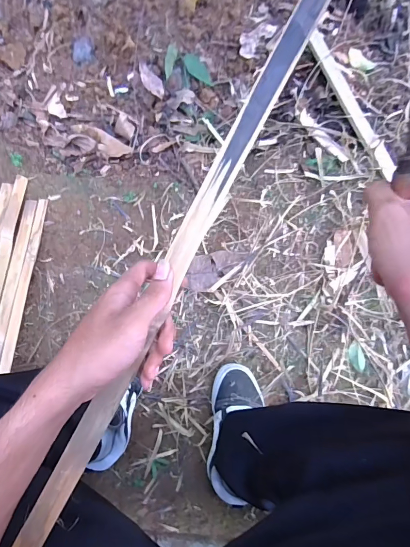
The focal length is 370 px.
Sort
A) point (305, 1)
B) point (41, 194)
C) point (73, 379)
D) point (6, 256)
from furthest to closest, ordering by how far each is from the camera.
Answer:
point (41, 194), point (6, 256), point (305, 1), point (73, 379)

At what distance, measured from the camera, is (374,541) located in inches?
13.62

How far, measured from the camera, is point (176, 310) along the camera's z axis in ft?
2.591

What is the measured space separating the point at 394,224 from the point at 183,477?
63.9 cm

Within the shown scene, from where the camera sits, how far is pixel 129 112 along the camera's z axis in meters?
0.920

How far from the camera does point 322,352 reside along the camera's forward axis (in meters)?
0.823

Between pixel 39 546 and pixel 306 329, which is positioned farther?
pixel 306 329

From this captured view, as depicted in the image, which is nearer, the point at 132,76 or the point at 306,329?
the point at 306,329

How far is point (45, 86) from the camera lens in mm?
935

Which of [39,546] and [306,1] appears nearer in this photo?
[39,546]

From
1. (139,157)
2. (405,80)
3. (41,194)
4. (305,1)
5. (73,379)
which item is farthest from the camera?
(405,80)

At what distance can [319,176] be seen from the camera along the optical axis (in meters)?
0.907

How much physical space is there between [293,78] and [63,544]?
104.4cm

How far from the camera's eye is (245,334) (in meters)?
0.799

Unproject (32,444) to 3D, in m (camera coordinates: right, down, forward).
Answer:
(-0.129, 0.129, 0.238)

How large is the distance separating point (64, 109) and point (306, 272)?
694mm

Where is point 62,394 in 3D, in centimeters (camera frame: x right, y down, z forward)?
(-10.4, 8.8, 23.9)

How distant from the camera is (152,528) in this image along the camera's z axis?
697 millimetres

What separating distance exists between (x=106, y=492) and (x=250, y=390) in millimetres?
382

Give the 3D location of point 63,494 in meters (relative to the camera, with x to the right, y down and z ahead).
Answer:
(-0.125, 0.195, 0.277)

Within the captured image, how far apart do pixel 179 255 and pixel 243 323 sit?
509 millimetres

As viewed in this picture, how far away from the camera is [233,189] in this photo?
89.2 cm

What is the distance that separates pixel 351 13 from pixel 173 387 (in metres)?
0.935
